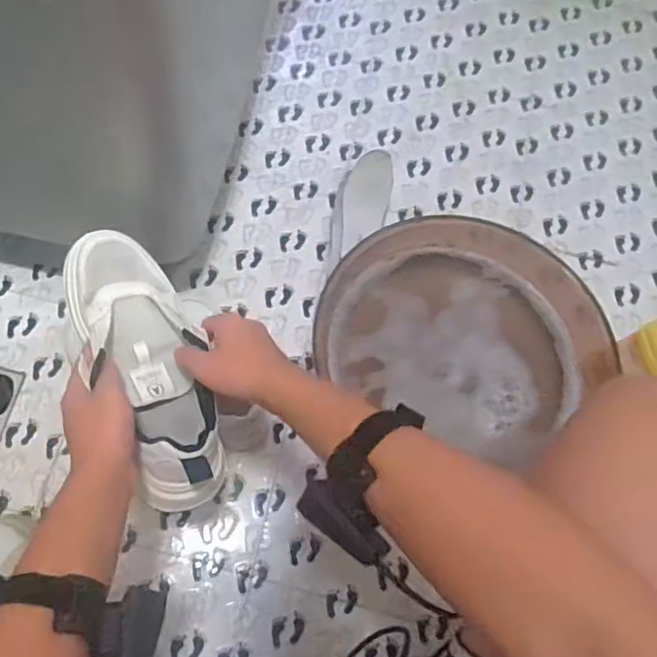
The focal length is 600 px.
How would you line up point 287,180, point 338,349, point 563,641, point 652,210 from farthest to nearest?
1. point 652,210
2. point 287,180
3. point 338,349
4. point 563,641

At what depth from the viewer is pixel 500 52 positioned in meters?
1.174

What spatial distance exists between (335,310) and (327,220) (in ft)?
1.064

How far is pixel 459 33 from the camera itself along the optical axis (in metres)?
1.177

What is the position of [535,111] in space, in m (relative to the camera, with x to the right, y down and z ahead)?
(0.361, -0.390, 1.138)

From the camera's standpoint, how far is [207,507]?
80.3 cm

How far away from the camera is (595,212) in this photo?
109.5 centimetres

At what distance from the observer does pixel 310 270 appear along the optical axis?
958mm

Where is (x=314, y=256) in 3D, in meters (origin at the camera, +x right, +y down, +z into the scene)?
(-0.029, -0.116, 0.967)

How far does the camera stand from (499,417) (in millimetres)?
706

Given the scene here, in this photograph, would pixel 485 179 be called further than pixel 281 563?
Yes

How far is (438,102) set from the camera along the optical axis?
1.123m

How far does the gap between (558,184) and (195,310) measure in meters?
0.678

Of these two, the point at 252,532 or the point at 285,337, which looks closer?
the point at 252,532

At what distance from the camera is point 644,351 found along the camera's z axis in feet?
2.711

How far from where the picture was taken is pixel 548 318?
0.755 meters

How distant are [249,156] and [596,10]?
0.749 m

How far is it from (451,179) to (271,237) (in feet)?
1.094

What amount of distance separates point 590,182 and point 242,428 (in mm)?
749

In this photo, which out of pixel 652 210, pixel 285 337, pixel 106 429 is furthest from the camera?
pixel 652 210

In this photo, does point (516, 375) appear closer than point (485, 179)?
Yes

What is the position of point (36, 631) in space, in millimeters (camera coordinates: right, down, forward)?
(-168, 174, 325)

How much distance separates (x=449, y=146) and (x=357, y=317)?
524mm
